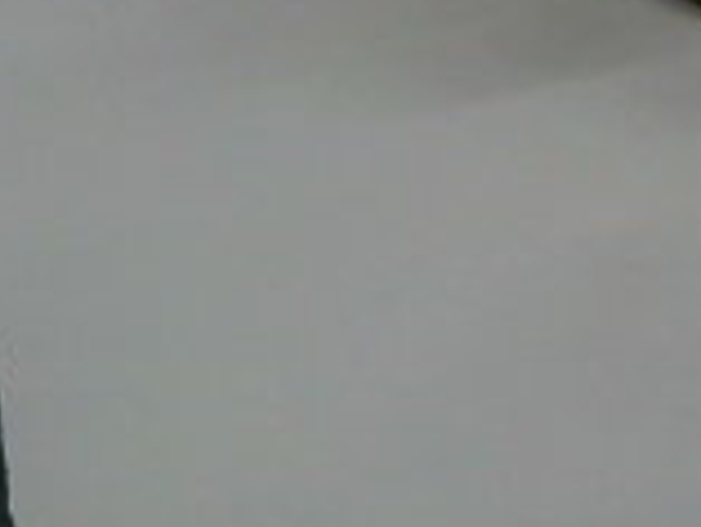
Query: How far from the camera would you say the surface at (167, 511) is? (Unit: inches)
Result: around 6.9 in
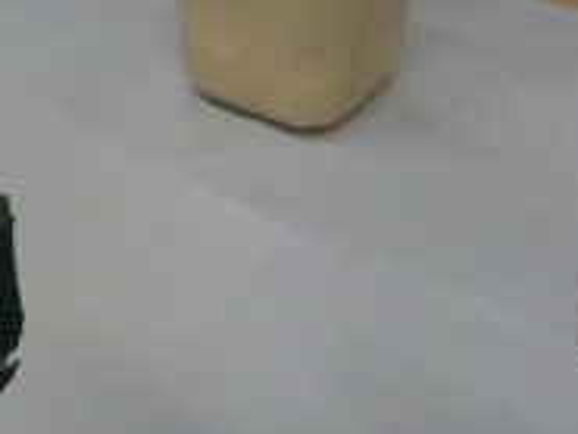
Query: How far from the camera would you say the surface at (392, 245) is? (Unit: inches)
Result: around 9.7 in
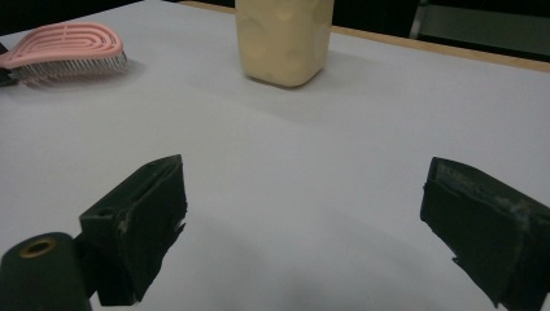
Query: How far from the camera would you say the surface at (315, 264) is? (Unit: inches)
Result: around 6.2 in
